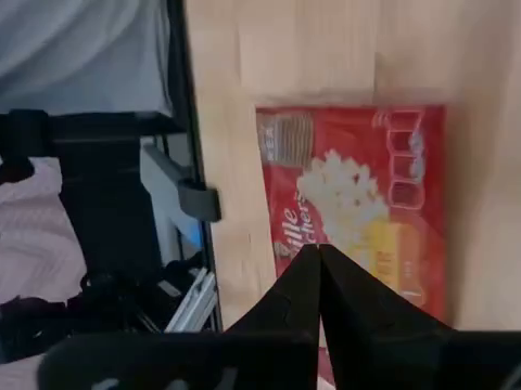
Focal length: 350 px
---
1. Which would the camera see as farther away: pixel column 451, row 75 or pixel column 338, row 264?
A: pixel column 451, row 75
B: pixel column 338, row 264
A
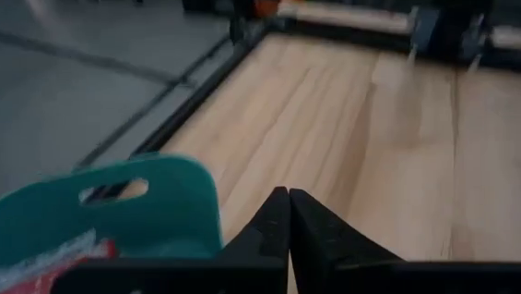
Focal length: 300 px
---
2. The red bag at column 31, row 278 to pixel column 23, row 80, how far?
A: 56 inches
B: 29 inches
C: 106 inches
C
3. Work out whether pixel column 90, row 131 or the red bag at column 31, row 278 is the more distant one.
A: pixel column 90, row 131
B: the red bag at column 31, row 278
A
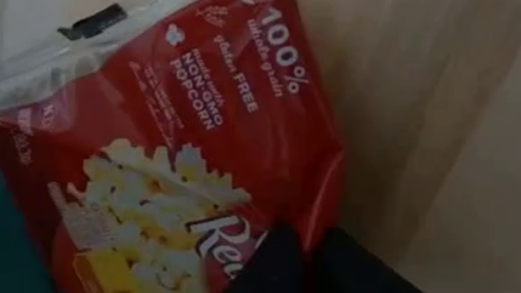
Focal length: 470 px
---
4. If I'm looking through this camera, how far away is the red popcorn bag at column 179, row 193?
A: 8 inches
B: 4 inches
B
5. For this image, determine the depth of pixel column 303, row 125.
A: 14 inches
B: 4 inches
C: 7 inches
B
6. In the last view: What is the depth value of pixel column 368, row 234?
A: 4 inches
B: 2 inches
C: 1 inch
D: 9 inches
A
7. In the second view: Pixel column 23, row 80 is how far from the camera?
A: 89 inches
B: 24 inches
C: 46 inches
A
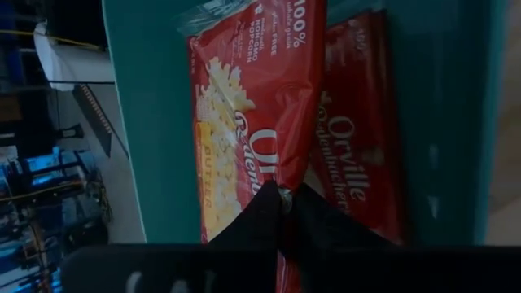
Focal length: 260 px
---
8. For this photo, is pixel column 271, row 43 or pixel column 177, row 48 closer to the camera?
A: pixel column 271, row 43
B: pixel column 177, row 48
A
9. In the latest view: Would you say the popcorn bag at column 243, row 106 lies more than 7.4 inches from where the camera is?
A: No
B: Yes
A
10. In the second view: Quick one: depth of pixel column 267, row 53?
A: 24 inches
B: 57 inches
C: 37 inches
A
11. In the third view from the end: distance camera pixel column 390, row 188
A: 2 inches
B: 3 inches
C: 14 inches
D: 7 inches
C
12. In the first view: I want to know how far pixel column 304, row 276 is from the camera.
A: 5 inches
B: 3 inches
B
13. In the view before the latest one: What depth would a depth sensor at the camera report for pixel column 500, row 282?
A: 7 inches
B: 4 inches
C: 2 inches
B
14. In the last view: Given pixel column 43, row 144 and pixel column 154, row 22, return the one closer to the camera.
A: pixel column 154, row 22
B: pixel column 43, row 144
A
